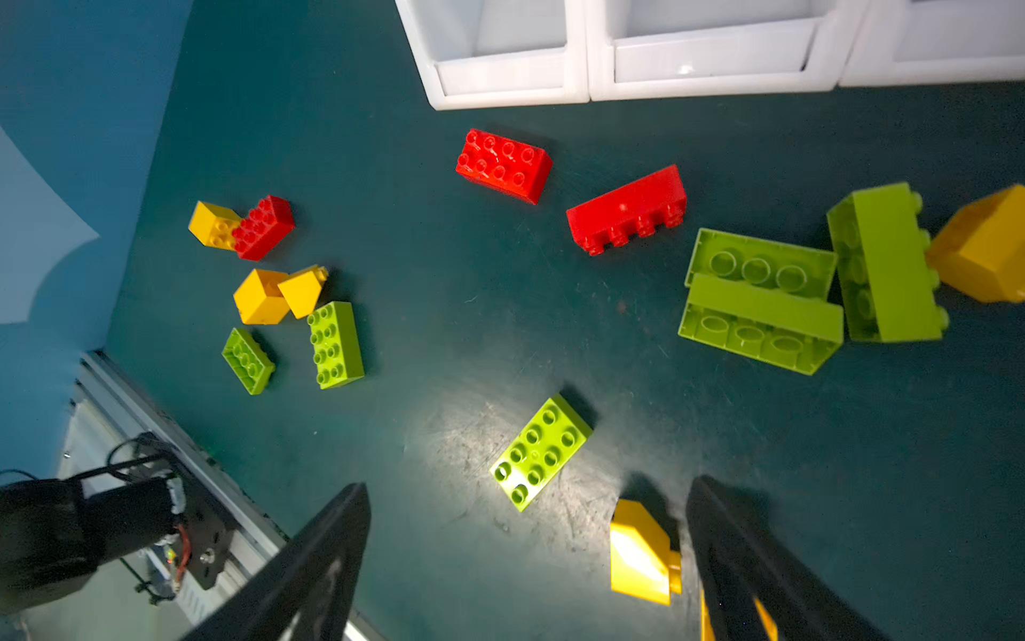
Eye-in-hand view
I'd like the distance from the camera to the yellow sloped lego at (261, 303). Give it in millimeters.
Approximately 326 mm.

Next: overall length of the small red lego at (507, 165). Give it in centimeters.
Approximately 6.7 cm.

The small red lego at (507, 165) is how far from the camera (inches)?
Approximately 9.9 in.

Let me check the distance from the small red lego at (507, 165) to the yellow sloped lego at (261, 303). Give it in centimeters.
Approximately 25.3 cm.

